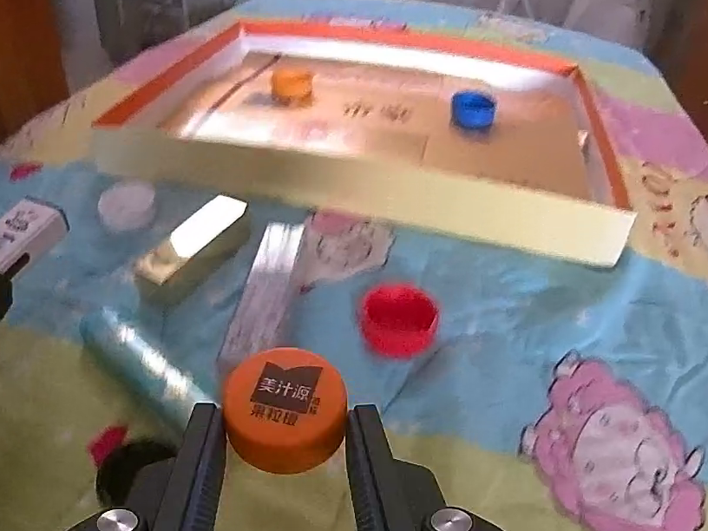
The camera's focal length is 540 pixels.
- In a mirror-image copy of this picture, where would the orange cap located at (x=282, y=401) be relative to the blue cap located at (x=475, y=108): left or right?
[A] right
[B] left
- A
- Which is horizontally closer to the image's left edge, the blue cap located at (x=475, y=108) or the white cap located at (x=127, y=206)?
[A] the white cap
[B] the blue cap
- A
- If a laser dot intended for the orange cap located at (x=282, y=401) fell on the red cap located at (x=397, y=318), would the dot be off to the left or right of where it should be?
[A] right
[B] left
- A
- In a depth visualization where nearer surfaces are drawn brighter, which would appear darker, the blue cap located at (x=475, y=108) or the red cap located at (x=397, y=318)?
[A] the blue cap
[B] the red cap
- A
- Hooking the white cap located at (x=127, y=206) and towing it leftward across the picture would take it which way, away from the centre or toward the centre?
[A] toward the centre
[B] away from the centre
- B
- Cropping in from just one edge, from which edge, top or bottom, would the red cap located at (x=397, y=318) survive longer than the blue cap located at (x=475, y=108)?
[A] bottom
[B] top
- B
